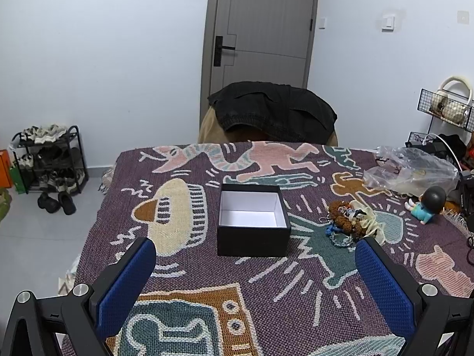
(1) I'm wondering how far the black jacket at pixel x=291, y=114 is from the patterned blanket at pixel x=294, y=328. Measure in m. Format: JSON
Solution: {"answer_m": 0.736}
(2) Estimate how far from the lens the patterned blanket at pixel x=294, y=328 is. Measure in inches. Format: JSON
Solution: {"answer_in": 9.3}
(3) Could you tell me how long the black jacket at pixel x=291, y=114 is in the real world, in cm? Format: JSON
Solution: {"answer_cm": 48.6}
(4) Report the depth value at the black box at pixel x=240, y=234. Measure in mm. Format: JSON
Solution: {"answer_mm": 317}
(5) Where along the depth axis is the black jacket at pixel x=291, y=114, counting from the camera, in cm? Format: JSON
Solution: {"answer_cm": 85.6}
